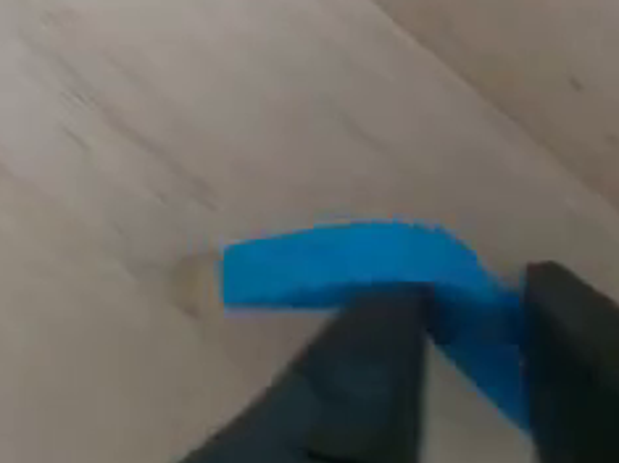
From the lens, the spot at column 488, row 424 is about 10.4 centimeters away.
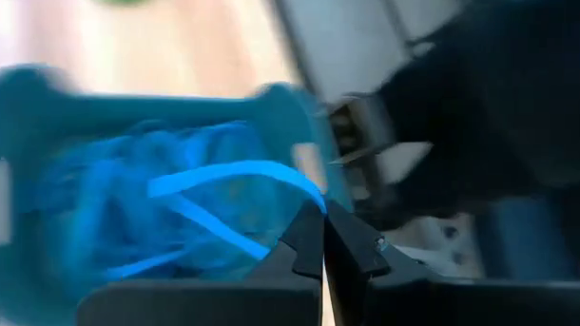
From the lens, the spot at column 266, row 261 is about 6.5 centimeters away.
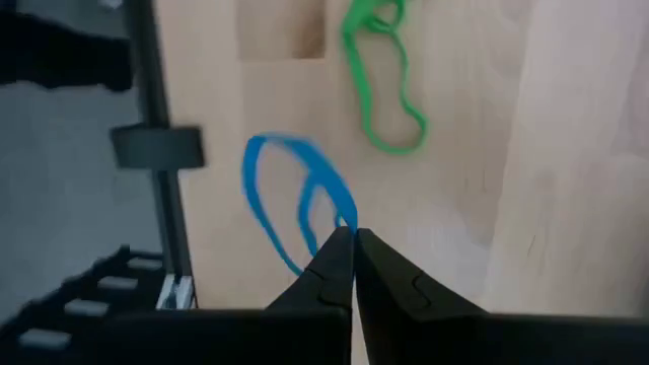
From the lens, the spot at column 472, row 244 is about 18.3 centimeters away.
